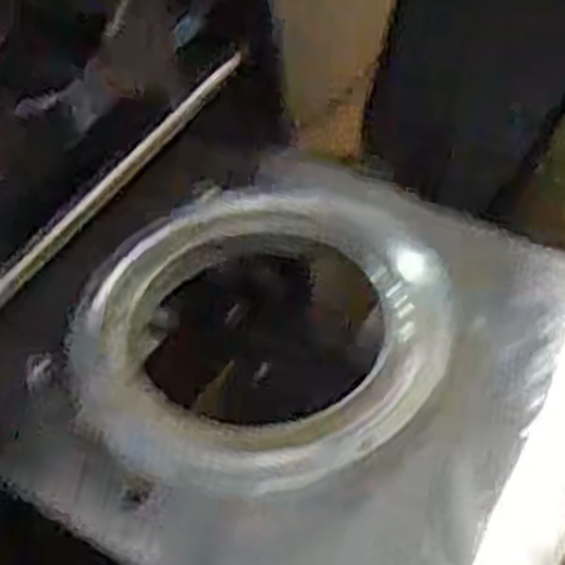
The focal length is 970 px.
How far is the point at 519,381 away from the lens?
1.082ft

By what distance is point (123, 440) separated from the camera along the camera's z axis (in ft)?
1.00

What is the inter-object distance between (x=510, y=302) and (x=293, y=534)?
115 millimetres

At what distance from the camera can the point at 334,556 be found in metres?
0.29

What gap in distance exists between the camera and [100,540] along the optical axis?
0.30 metres

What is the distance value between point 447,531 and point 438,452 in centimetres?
2.8

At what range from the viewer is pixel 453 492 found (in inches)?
12.00

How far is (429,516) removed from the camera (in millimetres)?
298

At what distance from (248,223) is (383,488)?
11.4cm

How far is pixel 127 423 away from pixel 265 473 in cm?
4.7

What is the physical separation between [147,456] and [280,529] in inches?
1.84

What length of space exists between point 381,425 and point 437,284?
0.06 m

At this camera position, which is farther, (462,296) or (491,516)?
(462,296)

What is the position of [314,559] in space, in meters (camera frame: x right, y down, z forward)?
(0.010, 0.083, 0.287)

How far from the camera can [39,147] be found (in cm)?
35.8

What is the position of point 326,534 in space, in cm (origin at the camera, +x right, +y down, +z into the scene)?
(1.3, 7.7, 29.2)

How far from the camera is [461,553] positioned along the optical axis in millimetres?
290

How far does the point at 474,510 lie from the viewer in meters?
0.30

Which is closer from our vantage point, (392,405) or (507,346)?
(392,405)

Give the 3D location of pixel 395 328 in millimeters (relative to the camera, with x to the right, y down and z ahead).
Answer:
(39, 16, 337)

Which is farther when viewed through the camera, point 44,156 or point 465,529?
point 44,156
